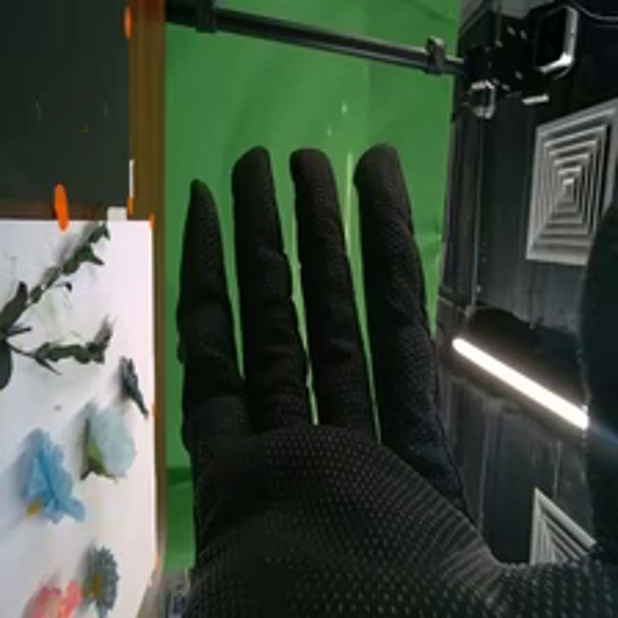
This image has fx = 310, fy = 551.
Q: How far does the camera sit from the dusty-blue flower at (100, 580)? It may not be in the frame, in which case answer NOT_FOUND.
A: 29.4 cm
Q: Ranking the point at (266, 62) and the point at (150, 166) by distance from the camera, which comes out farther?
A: the point at (266, 62)
